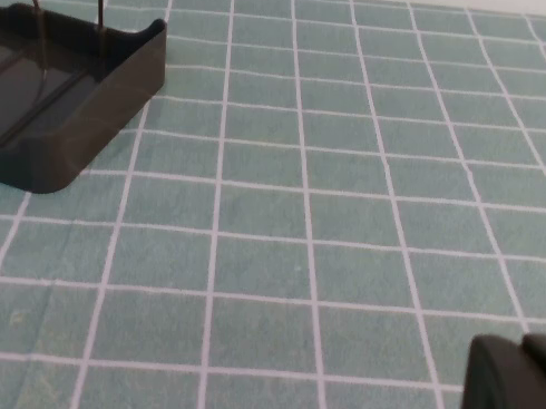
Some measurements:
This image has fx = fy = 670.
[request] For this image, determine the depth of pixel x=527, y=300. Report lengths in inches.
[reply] 13.4 inches
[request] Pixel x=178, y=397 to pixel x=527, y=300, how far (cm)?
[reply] 18.0 centimeters
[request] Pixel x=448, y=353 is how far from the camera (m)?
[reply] 0.309 meters
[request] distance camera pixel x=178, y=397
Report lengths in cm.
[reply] 27.2 centimeters
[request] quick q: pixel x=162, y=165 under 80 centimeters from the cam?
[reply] yes
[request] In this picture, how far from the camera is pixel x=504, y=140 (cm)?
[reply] 44.5 centimeters
